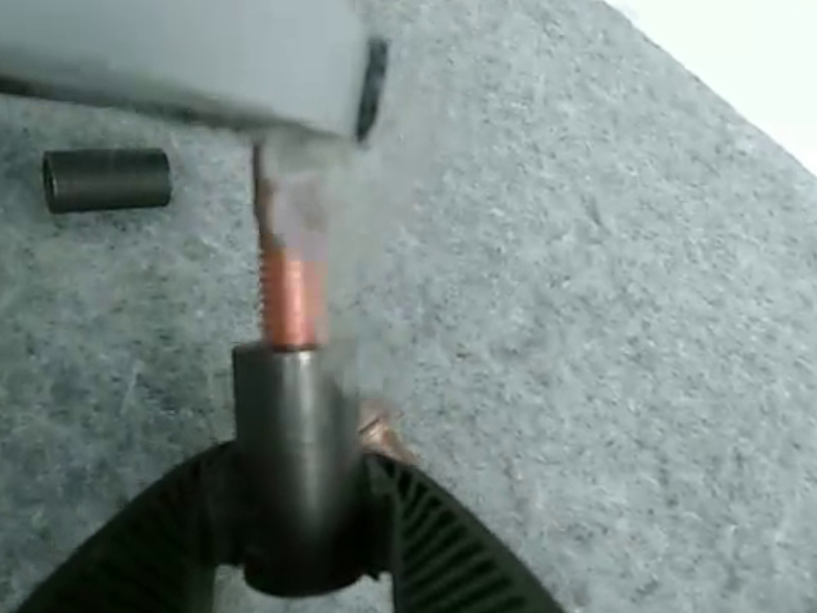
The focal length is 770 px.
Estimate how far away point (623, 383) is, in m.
0.260
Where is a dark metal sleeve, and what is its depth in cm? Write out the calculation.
Location: (84, 179)
Endpoints: (43, 183), (168, 175)
Apparent size = sqrt((168 - 43)**2 + (183 - 175)**2) = 125 px
Physical size ~ 3.4 cm
Depth = focal length * physical size / apparent size = 770 * 3.4 / 125 = 20.9 cm
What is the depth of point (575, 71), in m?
0.369
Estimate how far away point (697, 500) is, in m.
0.241
